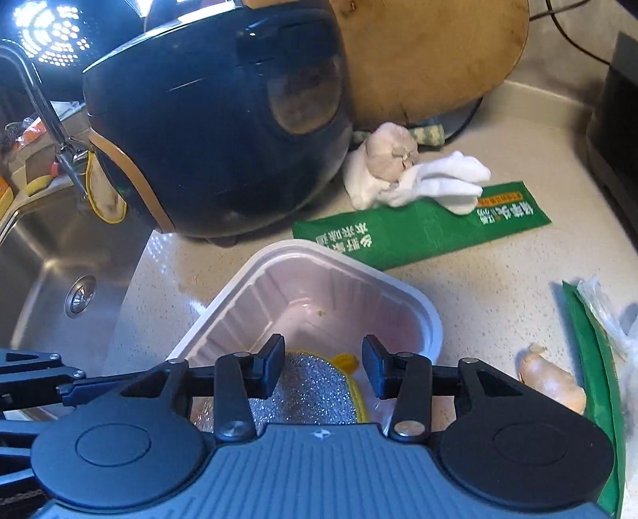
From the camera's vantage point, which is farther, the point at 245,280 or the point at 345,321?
the point at 345,321

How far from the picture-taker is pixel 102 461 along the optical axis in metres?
0.04

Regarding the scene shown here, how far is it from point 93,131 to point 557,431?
0.875ft

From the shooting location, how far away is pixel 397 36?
0.762ft

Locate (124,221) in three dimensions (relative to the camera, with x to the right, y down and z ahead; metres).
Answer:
(-0.365, -0.096, 0.451)

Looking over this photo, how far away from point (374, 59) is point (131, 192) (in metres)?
0.27

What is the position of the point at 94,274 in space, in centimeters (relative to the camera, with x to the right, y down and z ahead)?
(-53.6, 0.2, 54.4)

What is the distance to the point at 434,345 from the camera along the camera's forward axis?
0.13m

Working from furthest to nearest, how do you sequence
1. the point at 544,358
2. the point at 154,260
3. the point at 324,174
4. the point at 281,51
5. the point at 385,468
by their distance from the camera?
1. the point at 154,260
2. the point at 324,174
3. the point at 544,358
4. the point at 281,51
5. the point at 385,468

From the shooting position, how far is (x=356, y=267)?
0.541 feet

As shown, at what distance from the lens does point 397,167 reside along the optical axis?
250mm

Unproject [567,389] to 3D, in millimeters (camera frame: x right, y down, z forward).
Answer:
(152, 72, 129)

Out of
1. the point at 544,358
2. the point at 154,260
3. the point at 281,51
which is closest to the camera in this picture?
the point at 281,51

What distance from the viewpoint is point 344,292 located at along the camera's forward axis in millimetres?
184

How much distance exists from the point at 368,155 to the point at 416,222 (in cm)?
8.5

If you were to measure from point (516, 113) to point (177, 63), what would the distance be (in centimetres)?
49.2

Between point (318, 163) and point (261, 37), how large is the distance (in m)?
0.10

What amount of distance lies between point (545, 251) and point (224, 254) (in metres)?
0.30

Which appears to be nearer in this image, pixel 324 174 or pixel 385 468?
pixel 385 468

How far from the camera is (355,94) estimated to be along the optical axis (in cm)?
28.5

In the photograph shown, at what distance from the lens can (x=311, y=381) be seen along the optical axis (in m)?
0.18

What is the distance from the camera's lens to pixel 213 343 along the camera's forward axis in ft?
0.52

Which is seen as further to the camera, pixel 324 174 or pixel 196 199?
pixel 324 174
